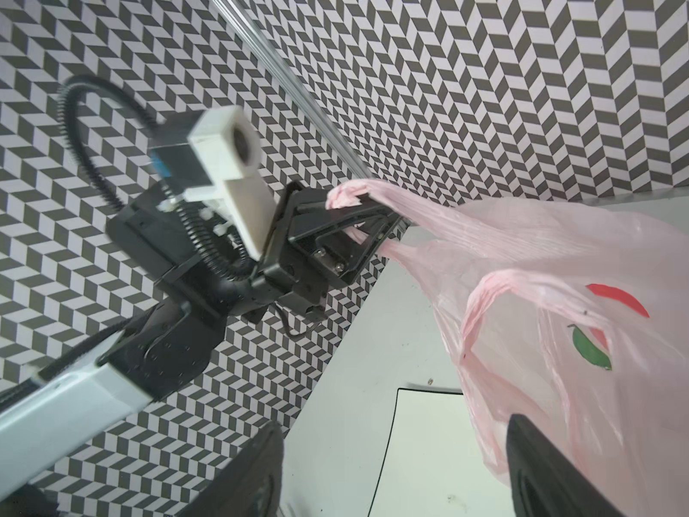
From the camera, how far is the point at <158, 282> (cm)? Reply in plain English.
Answer:
Depth: 22.9 centimeters.
Give me the range from the camera to the point at <412, 149>. [cm] Reply in plain English.
Answer:
63.2 centimeters or so.
Tell me: the point at <379, 422> or the point at <245, 339>, which is nearer the camera? Reply in plain English.
Answer:
Closer: the point at <379, 422>
What's the depth to the point at <302, 129> (cm)? Reply in plain English.
Answer:
I'd estimate 72.1 centimeters.
